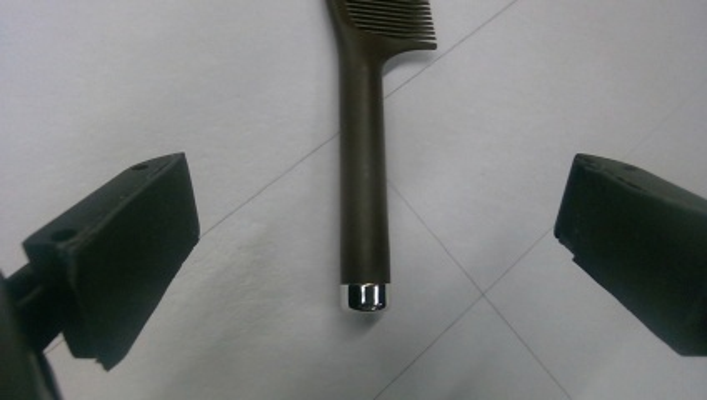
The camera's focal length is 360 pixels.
Distance of the surface at [576, 145] from the lens, in cm?
Answer:
16.8
I'd like to know the distance between the surface at [574, 74] and the comb at [364, 167]. Use cm.
Answer:
11.8
I need to know which of the surface at [437, 299] and the surface at [574, 74] is farther from the camera.
Answer:
surface at [574, 74]
How much distance separates the camera from the surface at [332, 104], in cm?
Answer:
16.0
What depth does the camera see the comb at [364, 167] at, in cm?
Answer:
14.4
Guess how far the surface at [344, 267] is from the lens. Use cm.
Answer:
13.8
